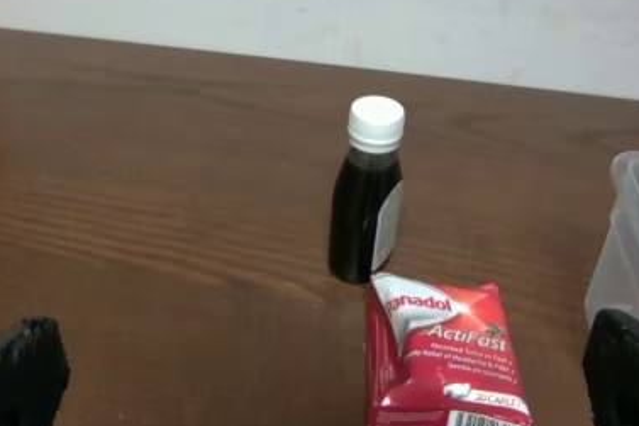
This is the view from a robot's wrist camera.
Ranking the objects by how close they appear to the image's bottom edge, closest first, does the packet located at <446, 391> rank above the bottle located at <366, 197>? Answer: yes
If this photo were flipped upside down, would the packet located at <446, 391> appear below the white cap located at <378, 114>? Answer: no
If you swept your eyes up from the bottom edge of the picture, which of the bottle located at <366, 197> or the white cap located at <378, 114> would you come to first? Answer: the bottle
